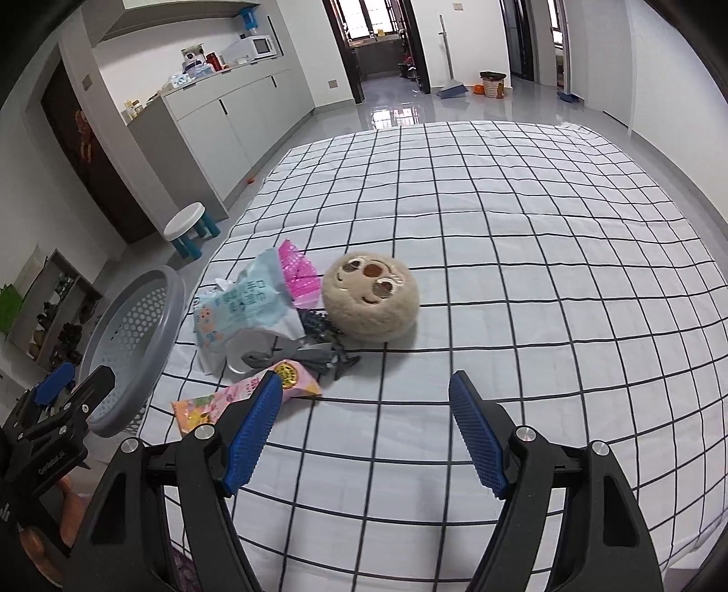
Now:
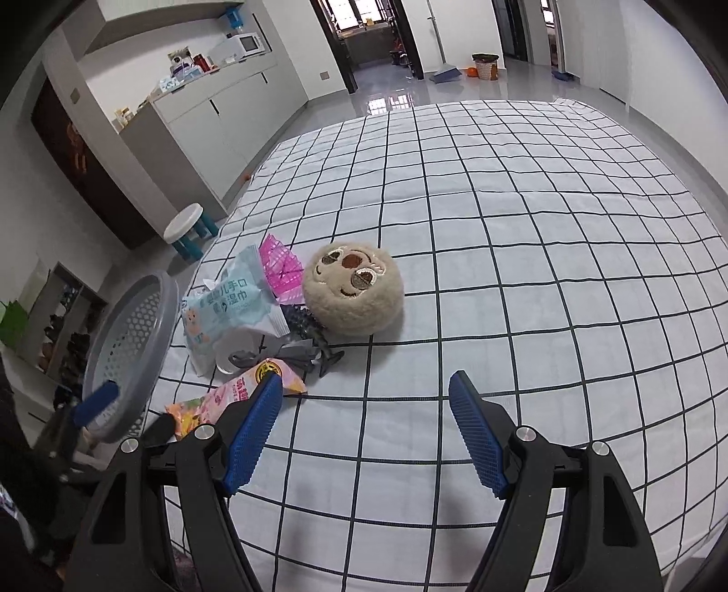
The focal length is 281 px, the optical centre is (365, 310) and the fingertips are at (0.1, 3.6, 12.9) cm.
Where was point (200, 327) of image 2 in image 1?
[214, 325]
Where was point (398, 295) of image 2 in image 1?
[415, 306]
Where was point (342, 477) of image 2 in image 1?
[356, 477]
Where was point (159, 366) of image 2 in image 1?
[163, 362]
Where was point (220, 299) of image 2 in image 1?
[238, 298]
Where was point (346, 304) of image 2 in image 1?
[368, 311]
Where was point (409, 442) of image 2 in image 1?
[422, 444]
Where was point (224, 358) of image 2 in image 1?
[236, 357]
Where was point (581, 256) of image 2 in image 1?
[582, 277]
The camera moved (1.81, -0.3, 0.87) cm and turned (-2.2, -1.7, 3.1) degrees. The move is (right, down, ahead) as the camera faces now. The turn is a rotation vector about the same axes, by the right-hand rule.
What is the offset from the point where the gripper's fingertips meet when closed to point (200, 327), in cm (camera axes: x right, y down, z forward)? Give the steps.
In image 1: (214, 325)
Lens distortion: too large to triangulate
Estimated depth ≈ 20.1 cm
Right of the camera ≈ -13.5 cm
Down from the camera ≈ 1.4 cm
From the fingertips = (right, down, depth) − fingertips = (-13.5, 1.4, 20.1) − (0.1, 3.6, 12.9) = (-13.6, -2.2, 7.2) cm
Between the fingers? no
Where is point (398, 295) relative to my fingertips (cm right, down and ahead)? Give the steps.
In image 1: (415, 306)
Lens distortion: small
With the camera's turn undone = (415, 306) rotated by (2.2, 1.7, -3.1) degrees = (423, 292)
Disparity in x = 423 − 398 = 25 px
Pixels from centre = 423 − 365 = 58 px
Depth = (focal length × move right − pixels from centre × move ahead) ÷ disparity = (281 × 1.81 − 58 × 0.87) ÷ 25 = (508.61 − 50.46) ÷ 25 = 458.15 ÷ 25 = 18.3 cm
Right of the camera = (x − centre x) × depth ÷ focal length = (398 − 365) × 18.3 ÷ 281 = 2.1 cm
Down from the camera = (y − centre y) × depth ÷ focal length = (295 − 310) × 18.3 ÷ 281 = -1.0 cm
From the fingertips = (right, down, depth) − fingertips = (2.1, -1.0, 18.3) − (0.1, 3.6, 12.9) = (2.0, -4.6, 5.4) cm
Between the fingers? no
